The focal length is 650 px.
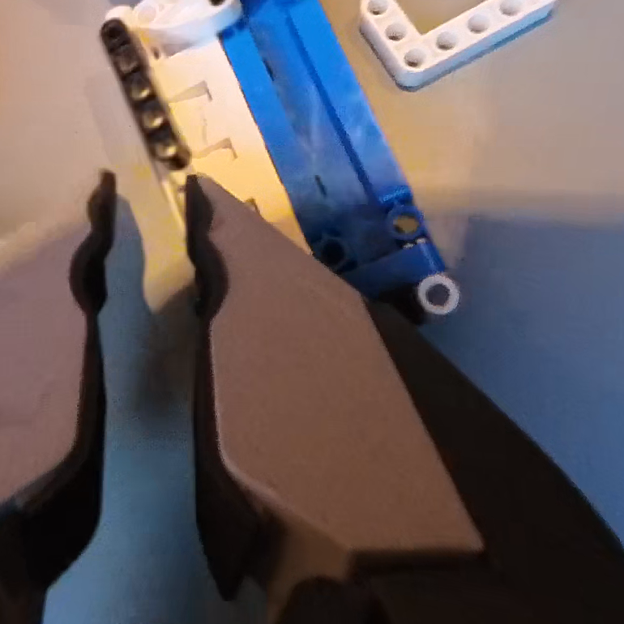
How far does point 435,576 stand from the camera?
2.75 inches

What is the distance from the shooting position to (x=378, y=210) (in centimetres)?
14.8

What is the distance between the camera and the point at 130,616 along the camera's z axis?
14.2 centimetres

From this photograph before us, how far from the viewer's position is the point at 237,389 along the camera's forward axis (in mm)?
83

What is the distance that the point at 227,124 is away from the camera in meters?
0.150

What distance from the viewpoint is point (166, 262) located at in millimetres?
153

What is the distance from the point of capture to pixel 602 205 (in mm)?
159

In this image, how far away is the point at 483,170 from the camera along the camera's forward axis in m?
0.159
